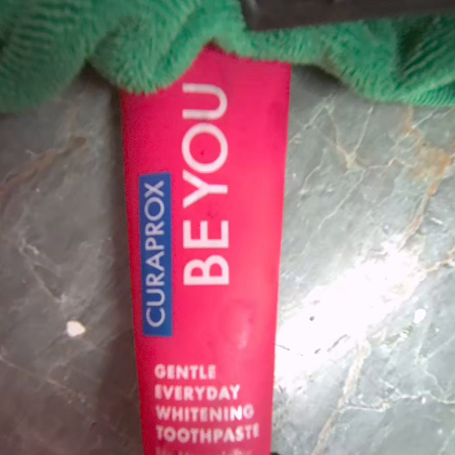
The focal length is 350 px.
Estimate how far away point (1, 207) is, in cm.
8.8
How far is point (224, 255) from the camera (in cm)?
7.2
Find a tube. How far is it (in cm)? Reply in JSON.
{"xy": [204, 132], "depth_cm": 7.2}
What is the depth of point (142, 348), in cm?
7.6
